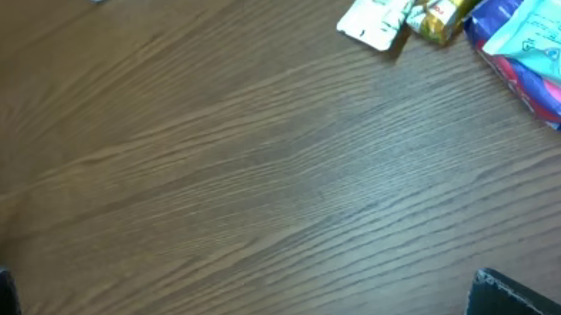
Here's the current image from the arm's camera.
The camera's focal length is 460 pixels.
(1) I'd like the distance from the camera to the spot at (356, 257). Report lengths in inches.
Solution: Somewhere near 18.1 inches.
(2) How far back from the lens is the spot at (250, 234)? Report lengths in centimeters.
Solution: Looks like 49.9 centimeters.
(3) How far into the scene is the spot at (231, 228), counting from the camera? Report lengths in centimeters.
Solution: I'd estimate 50.7 centimeters.
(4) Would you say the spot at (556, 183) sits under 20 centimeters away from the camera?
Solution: No
